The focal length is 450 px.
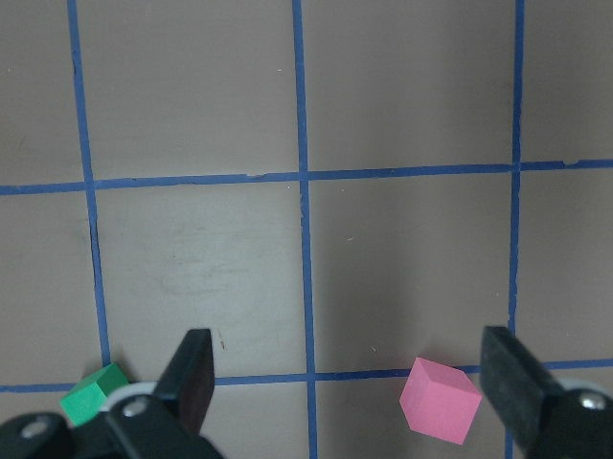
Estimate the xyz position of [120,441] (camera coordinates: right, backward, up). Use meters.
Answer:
(-0.039, -0.089, -0.042)

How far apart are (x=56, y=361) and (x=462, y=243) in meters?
0.492

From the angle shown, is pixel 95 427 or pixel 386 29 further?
pixel 386 29

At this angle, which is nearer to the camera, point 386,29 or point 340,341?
point 386,29

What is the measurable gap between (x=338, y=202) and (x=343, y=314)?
131mm

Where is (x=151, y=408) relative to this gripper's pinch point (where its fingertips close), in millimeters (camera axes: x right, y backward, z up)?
(-48, 60, -2)

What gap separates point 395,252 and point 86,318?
0.364 m

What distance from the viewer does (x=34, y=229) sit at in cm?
50.2

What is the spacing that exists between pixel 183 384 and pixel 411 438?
0.503 m

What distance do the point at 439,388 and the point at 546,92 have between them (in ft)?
1.125

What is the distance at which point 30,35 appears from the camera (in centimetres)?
47.5

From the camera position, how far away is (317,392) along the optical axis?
533 mm

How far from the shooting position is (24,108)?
0.485 metres

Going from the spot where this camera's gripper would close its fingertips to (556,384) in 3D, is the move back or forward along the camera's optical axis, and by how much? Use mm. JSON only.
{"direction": "back", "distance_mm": 50}

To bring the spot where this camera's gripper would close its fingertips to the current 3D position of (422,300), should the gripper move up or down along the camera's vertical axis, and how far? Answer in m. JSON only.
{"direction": "down", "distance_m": 0.046}

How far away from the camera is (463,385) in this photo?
1.582 ft

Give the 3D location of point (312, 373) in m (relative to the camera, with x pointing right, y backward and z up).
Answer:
(-0.002, -0.530, -0.172)

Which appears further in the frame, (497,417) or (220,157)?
(497,417)

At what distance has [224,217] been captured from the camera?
1.654 ft

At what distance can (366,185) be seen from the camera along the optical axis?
1.647ft

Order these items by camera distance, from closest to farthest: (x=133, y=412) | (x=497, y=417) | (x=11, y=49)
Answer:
(x=133, y=412) < (x=11, y=49) < (x=497, y=417)

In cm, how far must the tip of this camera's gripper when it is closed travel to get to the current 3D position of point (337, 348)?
38.2

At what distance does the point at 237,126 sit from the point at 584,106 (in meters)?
0.385

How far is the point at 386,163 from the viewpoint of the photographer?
1.638ft

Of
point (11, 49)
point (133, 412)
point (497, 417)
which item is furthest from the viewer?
point (497, 417)

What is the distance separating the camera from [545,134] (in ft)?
1.634

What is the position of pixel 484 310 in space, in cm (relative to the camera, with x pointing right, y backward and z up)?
(19.8, -52.3, -9.6)
